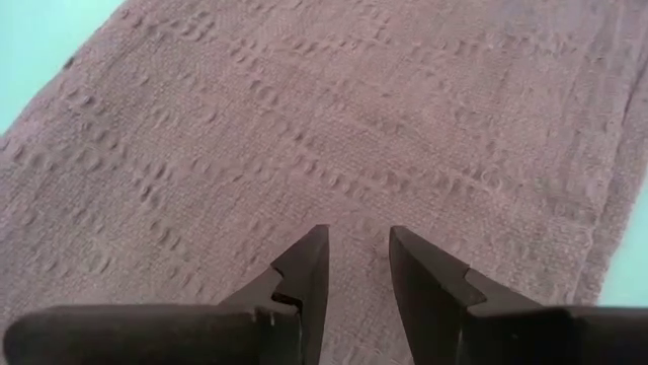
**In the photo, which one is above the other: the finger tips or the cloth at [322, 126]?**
the cloth at [322, 126]

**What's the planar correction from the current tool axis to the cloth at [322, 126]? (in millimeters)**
left by 13 millimeters / up by 28 millimeters

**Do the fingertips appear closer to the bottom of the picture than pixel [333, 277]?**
no

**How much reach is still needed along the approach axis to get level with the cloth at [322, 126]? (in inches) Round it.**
approximately 2 inches

